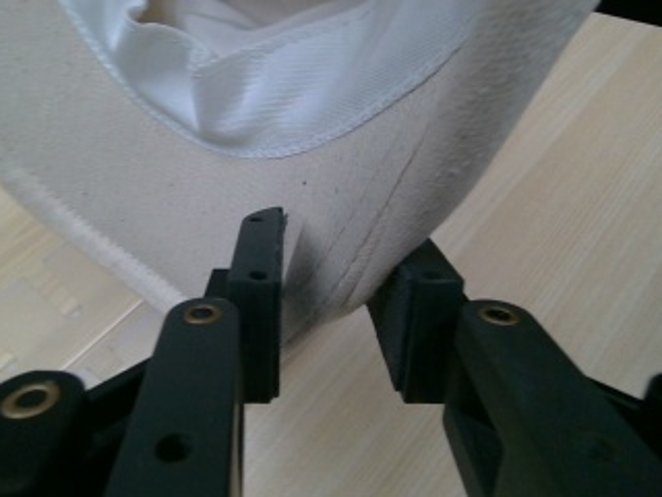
What's the depth of point column 553, row 361 in this frame? A rough figure will do. Tell me briefly.
0.07 m or so.

Taking depth into account, what's the distance between point column 553, row 361 and point column 449, row 133? A rough figure will do. Tell me briefly.
~0.04 m

Depth of point column 158, row 249 from the viewer? A rough figure will do. Tell me briefly.
Looks like 0.17 m.

What's the camera depth reading for point column 257, row 471? A rough figure will do. Answer in a sentence.
I'd say 0.20 m.

